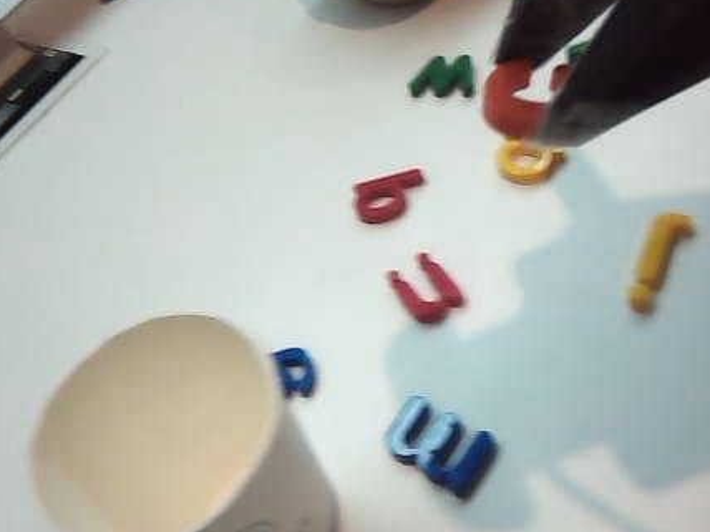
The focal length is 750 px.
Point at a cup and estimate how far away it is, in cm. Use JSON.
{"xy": [173, 461], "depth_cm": 25.3}
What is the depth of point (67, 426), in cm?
21.9
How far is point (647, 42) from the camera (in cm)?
13.8
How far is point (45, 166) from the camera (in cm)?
45.6
